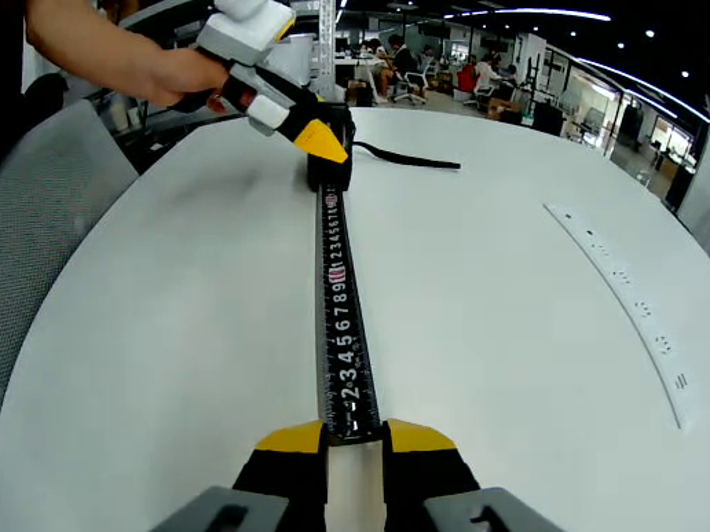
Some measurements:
Now find how far point column 578, row 462 is from the blade at pixel column 339, row 316. In millimetres, please. Answer in JSON.
Answer:
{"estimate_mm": 167}
How far into the scene is the blade at pixel column 339, row 316, counting from the camera? In millimetres, please. Answer in JSON.
Answer:
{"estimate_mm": 161}
What is the depth value of point column 435, row 349? In millimetres, please. Answer in JSON.
Answer:
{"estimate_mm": 156}
Estimate the extra distance from the camera to point column 429, row 55 compared with point column 603, row 333. In millimetres, please. Answer in JSON.
Answer:
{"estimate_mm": 4158}
Please estimate how far point column 143, row 331 lies from point column 429, row 55. In millimetres, please. Answer in JSON.
Answer:
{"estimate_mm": 6008}
